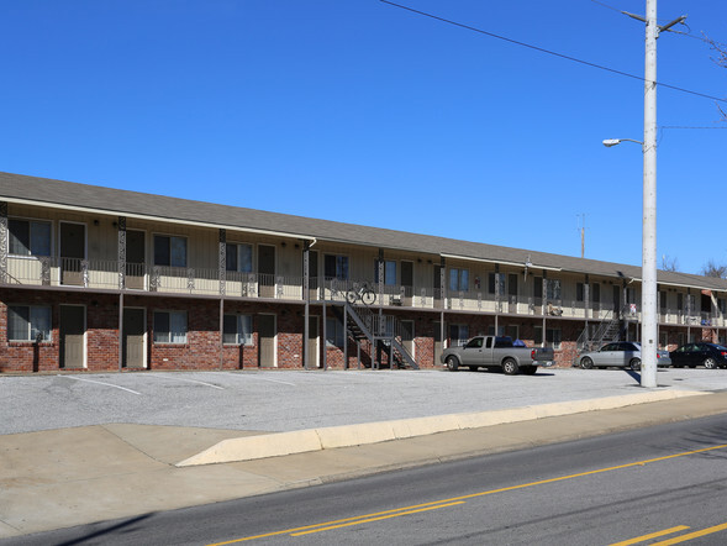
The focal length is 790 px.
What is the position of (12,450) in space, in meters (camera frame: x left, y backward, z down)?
(6.03, -13.66, 3.05)

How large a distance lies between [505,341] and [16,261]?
18.7 metres

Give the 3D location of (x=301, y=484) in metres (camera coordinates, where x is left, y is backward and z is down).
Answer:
(0.95, -12.14, 3.25)

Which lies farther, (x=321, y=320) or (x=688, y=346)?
(x=688, y=346)

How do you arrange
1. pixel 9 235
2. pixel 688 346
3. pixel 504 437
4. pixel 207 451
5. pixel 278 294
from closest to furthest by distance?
pixel 207 451
pixel 504 437
pixel 9 235
pixel 278 294
pixel 688 346

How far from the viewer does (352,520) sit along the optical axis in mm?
9142

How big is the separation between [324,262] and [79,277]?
11.3 meters

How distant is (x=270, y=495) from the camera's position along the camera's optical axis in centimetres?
1135

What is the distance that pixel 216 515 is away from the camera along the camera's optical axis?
9899 millimetres

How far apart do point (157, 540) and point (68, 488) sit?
146 inches

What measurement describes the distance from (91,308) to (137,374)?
4.69 metres

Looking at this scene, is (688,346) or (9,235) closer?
(9,235)

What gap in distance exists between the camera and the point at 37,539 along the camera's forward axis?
9001 mm

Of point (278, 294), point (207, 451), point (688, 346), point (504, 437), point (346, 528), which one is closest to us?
point (346, 528)

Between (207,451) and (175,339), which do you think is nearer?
(207,451)

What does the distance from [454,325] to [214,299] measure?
15.1 metres

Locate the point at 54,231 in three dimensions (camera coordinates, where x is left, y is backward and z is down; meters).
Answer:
(10.51, -27.03, -1.41)

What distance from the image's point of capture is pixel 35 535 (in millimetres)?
9228

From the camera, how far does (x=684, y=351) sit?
44.0 meters

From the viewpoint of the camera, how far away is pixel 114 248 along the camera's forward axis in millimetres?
28390

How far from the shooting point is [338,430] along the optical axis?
15.4m

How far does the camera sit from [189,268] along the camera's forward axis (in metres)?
30.3

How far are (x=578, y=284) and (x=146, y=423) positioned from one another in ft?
121
